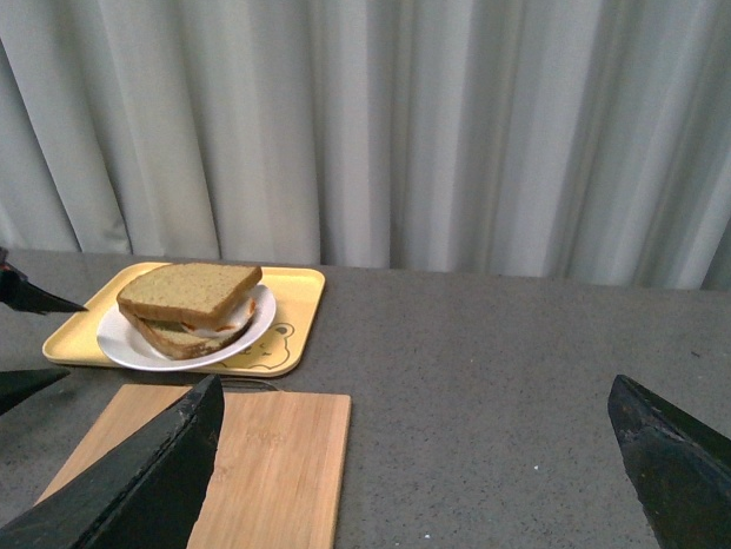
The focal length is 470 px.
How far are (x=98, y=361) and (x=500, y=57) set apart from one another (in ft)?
2.033

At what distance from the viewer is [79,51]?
0.630 meters

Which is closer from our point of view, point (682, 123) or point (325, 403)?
point (325, 403)

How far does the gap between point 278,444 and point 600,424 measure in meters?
0.311

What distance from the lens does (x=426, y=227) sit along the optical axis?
0.718 metres

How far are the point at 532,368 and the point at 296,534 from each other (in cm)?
31.8

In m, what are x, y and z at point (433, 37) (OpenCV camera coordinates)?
(0.087, -0.301, 0.595)

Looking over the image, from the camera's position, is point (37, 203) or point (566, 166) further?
point (37, 203)

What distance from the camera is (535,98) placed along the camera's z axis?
61.6 centimetres

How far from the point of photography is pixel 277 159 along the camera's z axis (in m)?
0.654

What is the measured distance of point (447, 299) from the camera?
25.83 inches

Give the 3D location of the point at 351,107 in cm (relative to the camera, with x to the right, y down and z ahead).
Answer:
(-1.9, -22.1, 62.6)

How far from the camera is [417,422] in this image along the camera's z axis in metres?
0.458

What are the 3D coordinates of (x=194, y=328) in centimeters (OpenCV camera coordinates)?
(-18.8, 5.9, 51.6)

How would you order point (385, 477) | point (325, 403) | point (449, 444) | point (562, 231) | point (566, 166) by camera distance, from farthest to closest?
1. point (562, 231)
2. point (566, 166)
3. point (325, 403)
4. point (449, 444)
5. point (385, 477)

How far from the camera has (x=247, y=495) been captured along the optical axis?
371 millimetres

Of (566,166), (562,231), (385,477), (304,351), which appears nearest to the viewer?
(385,477)

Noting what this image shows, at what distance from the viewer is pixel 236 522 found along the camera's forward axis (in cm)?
35.3

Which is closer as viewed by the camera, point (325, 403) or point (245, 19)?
point (325, 403)

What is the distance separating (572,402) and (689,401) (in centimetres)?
12.3

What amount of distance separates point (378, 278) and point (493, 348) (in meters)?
0.220

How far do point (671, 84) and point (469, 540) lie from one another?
0.566 meters

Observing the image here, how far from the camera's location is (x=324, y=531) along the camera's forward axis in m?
0.339
